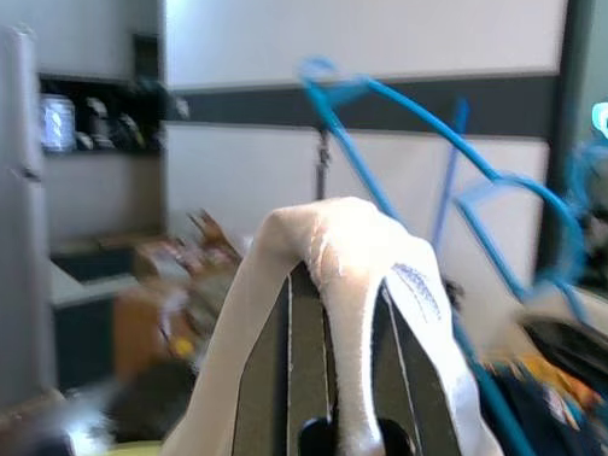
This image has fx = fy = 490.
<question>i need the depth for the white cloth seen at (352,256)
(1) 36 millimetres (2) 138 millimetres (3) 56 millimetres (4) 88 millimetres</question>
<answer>(4) 88 millimetres</answer>
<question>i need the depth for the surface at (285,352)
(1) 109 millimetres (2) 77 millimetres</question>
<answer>(2) 77 millimetres</answer>
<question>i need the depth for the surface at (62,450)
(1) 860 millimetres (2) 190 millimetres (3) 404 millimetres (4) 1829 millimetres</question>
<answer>(3) 404 millimetres</answer>
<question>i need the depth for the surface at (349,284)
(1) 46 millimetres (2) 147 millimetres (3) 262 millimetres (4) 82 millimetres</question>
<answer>(4) 82 millimetres</answer>
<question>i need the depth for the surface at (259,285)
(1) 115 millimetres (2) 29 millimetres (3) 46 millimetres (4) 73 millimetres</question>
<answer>(1) 115 millimetres</answer>
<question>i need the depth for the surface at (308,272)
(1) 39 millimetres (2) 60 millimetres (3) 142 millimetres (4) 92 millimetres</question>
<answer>(4) 92 millimetres</answer>
